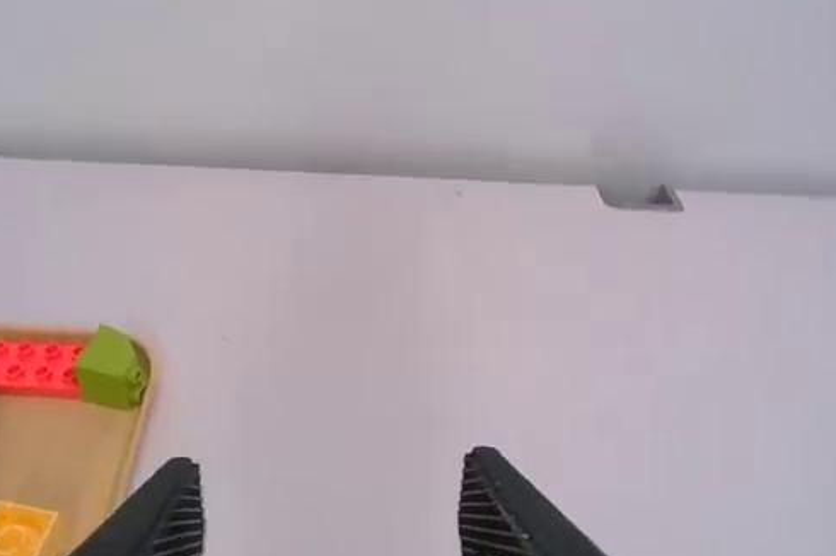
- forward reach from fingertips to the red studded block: 24.0 centimeters
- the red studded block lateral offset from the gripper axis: Left 18.2 centimeters
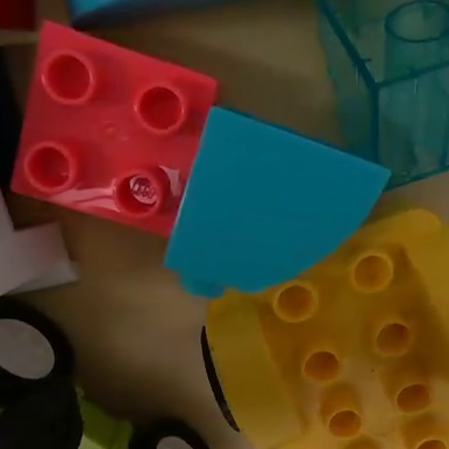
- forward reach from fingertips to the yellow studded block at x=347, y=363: 0.9 centimeters
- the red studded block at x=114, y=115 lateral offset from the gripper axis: Left 3.0 centimeters
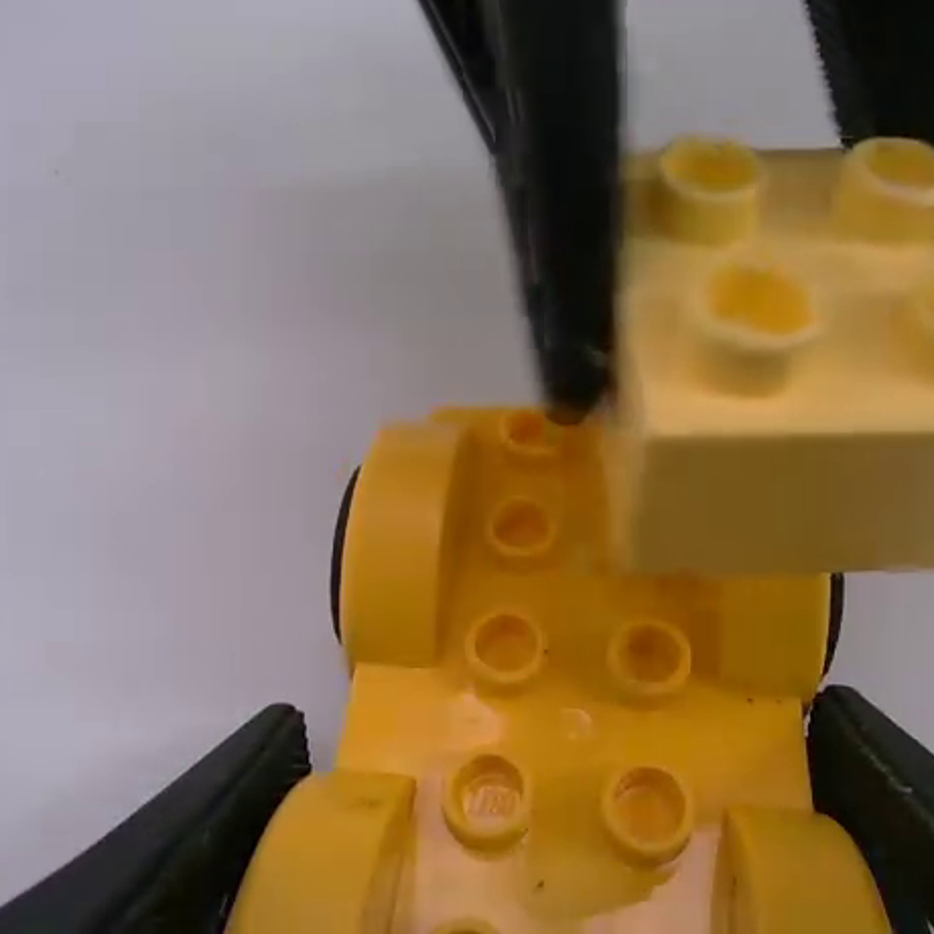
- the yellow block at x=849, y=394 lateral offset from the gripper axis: Right 2.1 centimeters
